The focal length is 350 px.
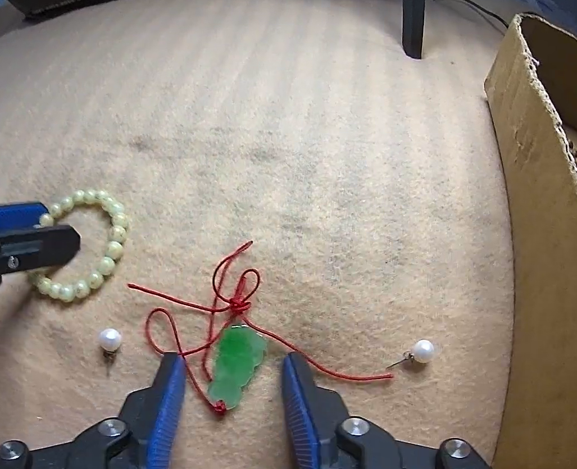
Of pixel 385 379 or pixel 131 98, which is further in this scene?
pixel 131 98

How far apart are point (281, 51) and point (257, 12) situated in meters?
0.07

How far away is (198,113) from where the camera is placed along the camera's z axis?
0.568 feet

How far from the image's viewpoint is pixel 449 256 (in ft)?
0.44

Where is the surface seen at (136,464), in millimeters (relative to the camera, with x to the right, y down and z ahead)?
(-31, 49, 56)

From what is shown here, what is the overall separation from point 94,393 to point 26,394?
0.04 metres

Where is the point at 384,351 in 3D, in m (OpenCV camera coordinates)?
(0.036, 0.041, 0.117)

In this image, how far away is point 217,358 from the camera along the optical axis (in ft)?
0.38

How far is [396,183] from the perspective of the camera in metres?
0.15

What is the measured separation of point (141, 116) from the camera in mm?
175

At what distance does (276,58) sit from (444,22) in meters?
0.17

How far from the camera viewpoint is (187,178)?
6.03 inches

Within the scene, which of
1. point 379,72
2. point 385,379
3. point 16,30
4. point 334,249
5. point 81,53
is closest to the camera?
point 385,379

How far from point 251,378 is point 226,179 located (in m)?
0.09

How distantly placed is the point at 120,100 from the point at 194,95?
0.162 ft

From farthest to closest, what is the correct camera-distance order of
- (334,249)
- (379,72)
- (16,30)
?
(16,30)
(379,72)
(334,249)

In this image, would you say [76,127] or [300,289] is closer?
[300,289]

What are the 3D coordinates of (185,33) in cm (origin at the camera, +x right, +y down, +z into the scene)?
(-6.9, -15.2, 21.7)

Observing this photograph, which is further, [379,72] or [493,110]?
[379,72]

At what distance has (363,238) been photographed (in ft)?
0.45

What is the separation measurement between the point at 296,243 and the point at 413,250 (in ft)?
0.16

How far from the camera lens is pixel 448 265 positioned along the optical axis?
13.2cm

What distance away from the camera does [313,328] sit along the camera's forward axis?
121mm
